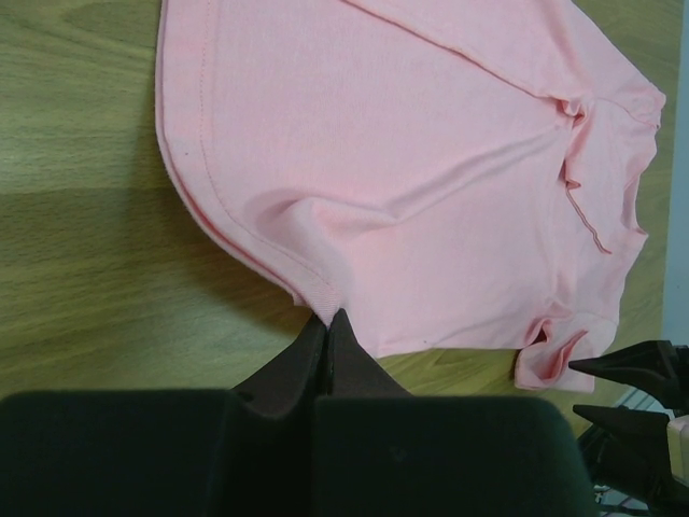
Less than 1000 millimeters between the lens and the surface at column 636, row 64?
Yes
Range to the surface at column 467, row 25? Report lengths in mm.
305 millimeters
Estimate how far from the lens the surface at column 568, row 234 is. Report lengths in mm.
436 millimeters
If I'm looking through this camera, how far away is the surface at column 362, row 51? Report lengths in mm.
249 millimeters
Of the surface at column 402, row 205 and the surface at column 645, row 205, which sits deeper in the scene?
The surface at column 645, row 205
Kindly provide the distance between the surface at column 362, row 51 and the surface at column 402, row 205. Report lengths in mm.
97 millimeters
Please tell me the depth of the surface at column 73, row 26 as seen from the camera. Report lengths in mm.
160 millimeters
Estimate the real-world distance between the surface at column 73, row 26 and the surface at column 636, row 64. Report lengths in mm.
615 millimeters
